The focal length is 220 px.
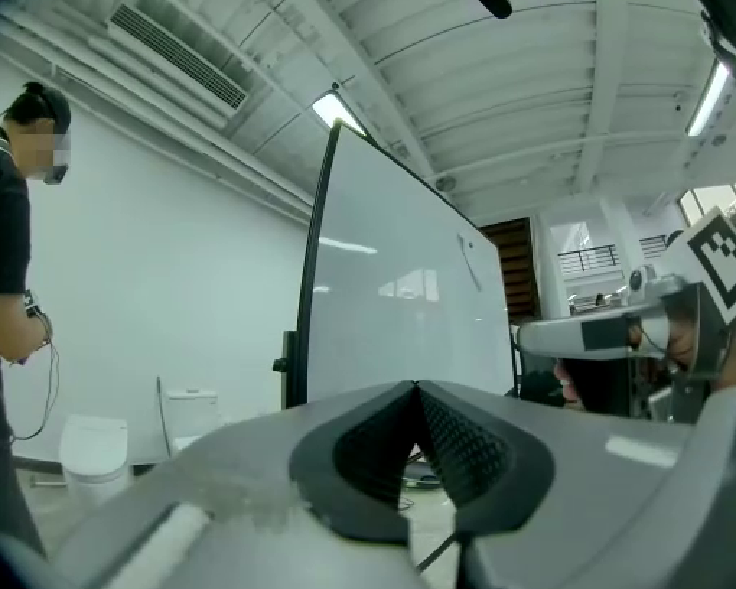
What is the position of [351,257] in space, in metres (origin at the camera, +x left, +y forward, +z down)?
(0.038, 0.484, -0.081)

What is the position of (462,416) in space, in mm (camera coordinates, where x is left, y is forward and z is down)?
(-32, 69, 45)

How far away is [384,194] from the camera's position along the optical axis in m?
0.593

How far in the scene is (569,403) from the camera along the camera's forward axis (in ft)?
4.503

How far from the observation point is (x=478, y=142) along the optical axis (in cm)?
157.1

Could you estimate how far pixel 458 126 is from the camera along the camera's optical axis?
1.458 meters

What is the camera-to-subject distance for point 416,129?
1.563 m

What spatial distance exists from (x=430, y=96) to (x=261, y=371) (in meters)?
2.884

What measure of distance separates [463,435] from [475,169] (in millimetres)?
2572

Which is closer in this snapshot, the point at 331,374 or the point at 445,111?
the point at 331,374

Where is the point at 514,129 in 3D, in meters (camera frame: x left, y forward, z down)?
(-1.275, 1.341, -1.483)

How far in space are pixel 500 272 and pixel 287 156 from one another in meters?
2.316

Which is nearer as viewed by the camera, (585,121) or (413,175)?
(413,175)

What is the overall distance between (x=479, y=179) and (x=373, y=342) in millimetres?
2445

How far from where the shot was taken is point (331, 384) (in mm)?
409

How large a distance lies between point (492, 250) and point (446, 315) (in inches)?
29.66

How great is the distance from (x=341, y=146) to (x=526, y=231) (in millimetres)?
3184

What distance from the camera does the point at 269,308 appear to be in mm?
2250

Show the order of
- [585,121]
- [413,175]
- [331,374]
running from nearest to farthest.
[331,374] → [413,175] → [585,121]

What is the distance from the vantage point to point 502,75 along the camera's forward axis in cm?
92.8

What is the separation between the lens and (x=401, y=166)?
67.5 cm

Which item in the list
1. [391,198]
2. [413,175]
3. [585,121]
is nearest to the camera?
[391,198]

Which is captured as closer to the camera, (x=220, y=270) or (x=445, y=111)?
(x=445, y=111)
